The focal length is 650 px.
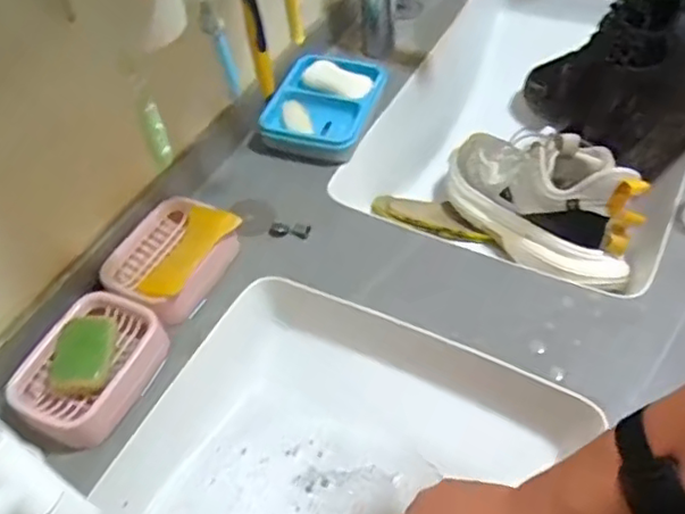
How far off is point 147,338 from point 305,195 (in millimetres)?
229

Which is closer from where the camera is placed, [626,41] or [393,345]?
[393,345]

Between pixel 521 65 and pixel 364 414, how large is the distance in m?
0.69

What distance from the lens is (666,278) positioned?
23.68 inches

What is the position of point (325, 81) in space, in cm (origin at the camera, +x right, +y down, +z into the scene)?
(-2.0, -21.1, 78.0)

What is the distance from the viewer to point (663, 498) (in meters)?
0.38

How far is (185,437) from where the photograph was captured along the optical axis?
0.59 metres

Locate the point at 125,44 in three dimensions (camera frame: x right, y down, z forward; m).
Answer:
(-0.144, -0.140, 0.430)

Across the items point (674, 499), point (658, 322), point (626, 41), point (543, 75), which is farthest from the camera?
point (543, 75)

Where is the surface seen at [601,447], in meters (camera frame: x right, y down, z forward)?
(0.165, 0.122, 0.415)

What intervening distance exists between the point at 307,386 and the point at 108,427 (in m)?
0.18

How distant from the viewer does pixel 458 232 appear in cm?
75.4

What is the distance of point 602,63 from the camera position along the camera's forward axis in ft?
2.43

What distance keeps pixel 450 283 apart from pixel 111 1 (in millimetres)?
363

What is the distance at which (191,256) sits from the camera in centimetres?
62.2

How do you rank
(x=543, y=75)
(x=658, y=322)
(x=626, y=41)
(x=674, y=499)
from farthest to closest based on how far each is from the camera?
(x=543, y=75) > (x=626, y=41) > (x=658, y=322) > (x=674, y=499)

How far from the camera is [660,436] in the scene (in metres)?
0.38

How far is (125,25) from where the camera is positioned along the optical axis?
41.7 centimetres

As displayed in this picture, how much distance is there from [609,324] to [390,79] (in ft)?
1.29

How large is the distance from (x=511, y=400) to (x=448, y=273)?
0.13 metres

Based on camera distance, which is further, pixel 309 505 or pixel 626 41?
pixel 626 41

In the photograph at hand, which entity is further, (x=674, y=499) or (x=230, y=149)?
(x=230, y=149)

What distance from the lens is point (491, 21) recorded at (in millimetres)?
1038
